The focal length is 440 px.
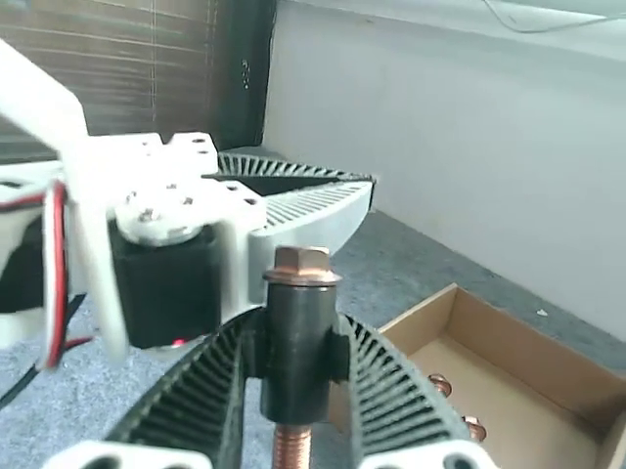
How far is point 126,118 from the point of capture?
0.680 meters

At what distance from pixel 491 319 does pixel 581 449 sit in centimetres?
10.9

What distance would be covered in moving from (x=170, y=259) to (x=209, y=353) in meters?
0.027

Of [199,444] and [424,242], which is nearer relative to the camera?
[199,444]

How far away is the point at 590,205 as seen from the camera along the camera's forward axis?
1.444 feet

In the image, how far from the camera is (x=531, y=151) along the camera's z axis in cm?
47.2

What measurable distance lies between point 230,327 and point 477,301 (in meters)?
0.305

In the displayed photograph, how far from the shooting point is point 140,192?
118 millimetres

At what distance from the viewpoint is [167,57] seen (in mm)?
675

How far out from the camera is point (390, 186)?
2.042 feet

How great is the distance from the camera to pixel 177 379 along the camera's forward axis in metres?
0.091

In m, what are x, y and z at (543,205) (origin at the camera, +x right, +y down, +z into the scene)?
(0.234, -0.032, 0.473)

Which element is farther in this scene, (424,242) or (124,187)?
(424,242)

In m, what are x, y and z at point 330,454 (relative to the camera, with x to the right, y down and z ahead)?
(0.004, 0.139, 0.280)

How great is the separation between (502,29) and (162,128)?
523 millimetres

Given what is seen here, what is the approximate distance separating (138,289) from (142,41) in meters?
0.643

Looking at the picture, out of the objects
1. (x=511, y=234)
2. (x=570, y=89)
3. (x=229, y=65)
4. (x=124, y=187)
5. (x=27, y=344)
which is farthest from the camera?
(x=229, y=65)

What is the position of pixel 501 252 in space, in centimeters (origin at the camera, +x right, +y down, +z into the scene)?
(20.8, 2.1, 52.1)

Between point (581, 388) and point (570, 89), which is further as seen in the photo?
point (570, 89)

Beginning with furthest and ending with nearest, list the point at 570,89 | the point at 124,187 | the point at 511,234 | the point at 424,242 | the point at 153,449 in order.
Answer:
the point at 424,242
the point at 511,234
the point at 570,89
the point at 124,187
the point at 153,449

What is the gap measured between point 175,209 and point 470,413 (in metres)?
0.292

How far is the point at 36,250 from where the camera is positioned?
113mm

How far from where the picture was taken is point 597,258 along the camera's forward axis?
0.445 meters
